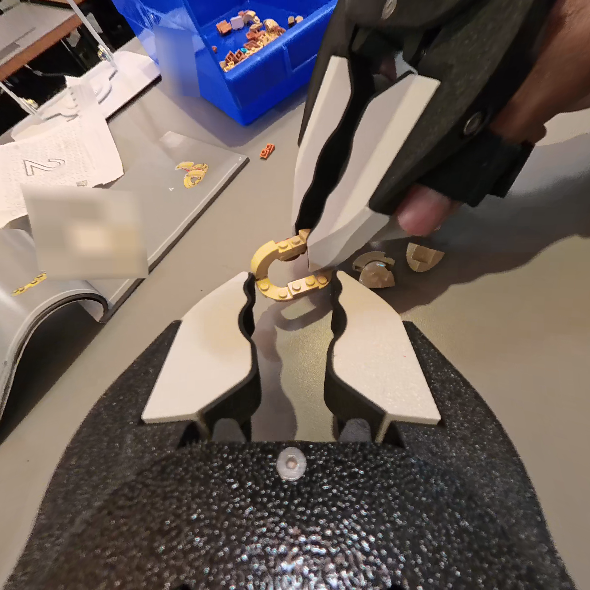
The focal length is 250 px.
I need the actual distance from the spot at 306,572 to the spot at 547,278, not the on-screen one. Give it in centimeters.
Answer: 18.9 cm
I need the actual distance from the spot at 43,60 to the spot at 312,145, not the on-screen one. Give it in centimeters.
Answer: 173.1 cm
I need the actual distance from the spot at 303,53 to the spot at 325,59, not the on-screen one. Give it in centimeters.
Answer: 16.9 cm
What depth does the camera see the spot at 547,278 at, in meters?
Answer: 0.145 m
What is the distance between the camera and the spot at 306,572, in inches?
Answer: 1.5 in
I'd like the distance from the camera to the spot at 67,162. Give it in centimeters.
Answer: 29.9 cm
